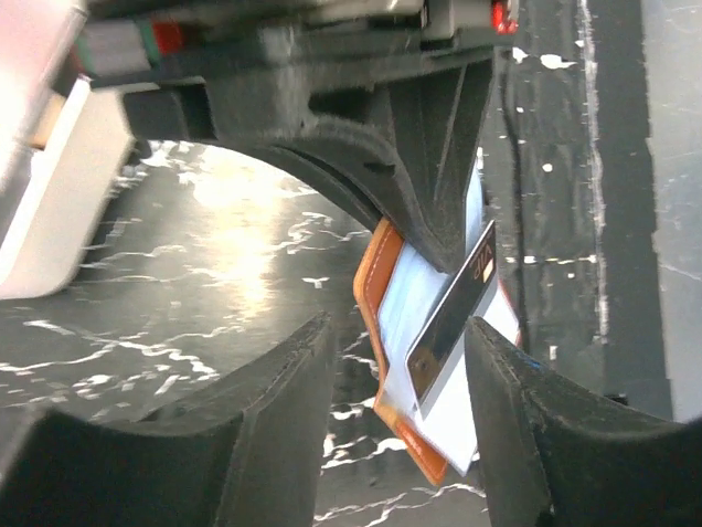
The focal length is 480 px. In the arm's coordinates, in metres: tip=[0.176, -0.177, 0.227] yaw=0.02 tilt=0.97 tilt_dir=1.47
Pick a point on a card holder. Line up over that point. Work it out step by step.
Card holder: pixel (376, 267)
Going straight down, the gripper lands at: (392, 325)
Error right in the image ≈ -0.007 m
Error up in the image ≈ 0.018 m
Image right, in the arm's axes = (cos(yaw), sin(yaw)) = (cos(0.02), sin(0.02)) = (1.000, 0.020)
Image up, in the arm's axes = (-sin(yaw), cos(yaw)) = (-0.020, 1.000)
Move = error right · image right + error up · image up = -0.007 · (1.000, 0.020) + 0.018 · (-0.020, 1.000) = (-0.007, 0.018) m
Goal = tip + move = (0.176, -0.177) + (-0.007, 0.018) = (0.169, -0.159) m
Distance to move = √((-0.007)² + 0.018²) = 0.019 m
Lined up before the move (within 0.02 m)? 0.019 < 0.02, so yes
